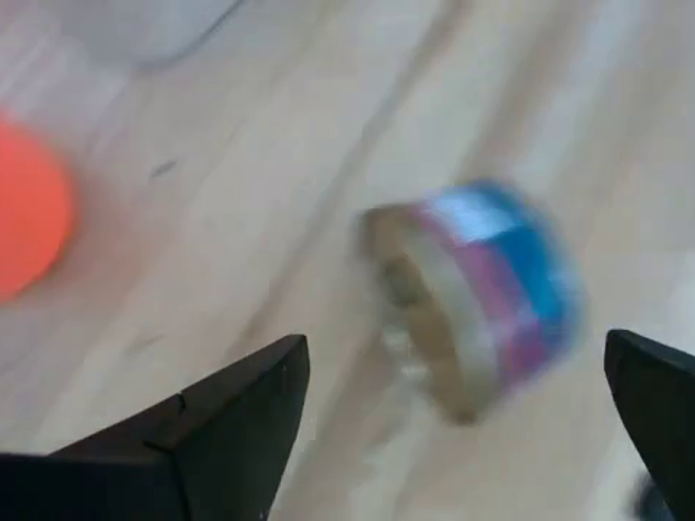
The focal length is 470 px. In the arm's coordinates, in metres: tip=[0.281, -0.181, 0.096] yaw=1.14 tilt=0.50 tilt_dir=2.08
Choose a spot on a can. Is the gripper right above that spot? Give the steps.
Can: pixel (481, 310)
Spot straight below the gripper: (364, 321)
Error right in the image: about 0.017 m
Error up in the image: about 0.008 m
Image right, in the arm's axes = (cos(yaw), sin(yaw)) = (cos(1.14), sin(1.14)) = (0.418, 0.909)
Image up, in the arm's axes = (-sin(yaw), cos(yaw)) = (-0.909, 0.418)
Move = error right * image right + error up * image up = 0.017 * (0.418, 0.909) + 0.008 * (-0.909, 0.418) = (0.000, 0.019) m
Goal = tip + move = (0.281, -0.181) + (0.000, 0.019) = (0.281, -0.162) m
Distance to move = sqrt(0.000^2 + 0.019^2) = 0.019 m
Lined up (within 0.02 m)? 0.019 < 0.02, so yes
